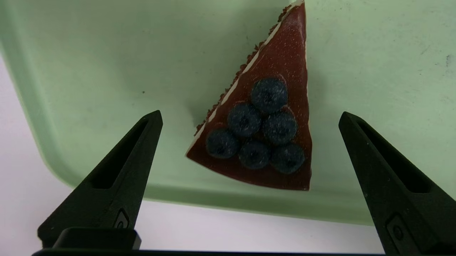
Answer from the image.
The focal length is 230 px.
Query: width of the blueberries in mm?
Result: Approximately 14 mm.
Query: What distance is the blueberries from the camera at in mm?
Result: 110 mm, roughly.
